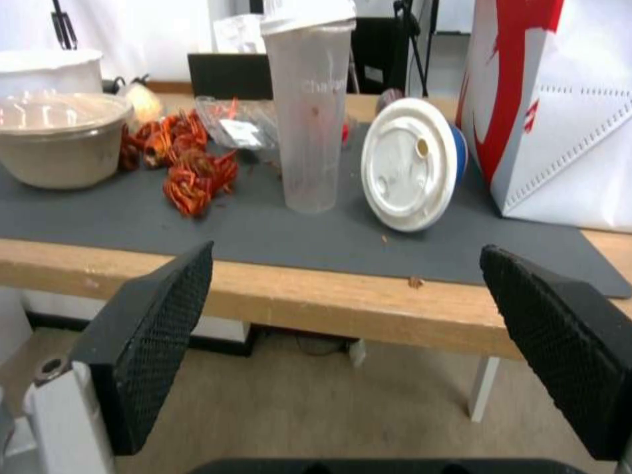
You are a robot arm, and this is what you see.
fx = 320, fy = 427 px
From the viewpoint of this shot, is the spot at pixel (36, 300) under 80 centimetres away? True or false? False
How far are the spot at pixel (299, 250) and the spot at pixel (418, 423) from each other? 94.1 centimetres
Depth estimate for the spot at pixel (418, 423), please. 104.2 centimetres
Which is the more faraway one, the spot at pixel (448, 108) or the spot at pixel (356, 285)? The spot at pixel (448, 108)
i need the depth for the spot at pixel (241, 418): 105.4 centimetres
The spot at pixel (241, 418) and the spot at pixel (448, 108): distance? 91.4 centimetres
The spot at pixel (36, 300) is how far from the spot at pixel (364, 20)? 245.6 centimetres
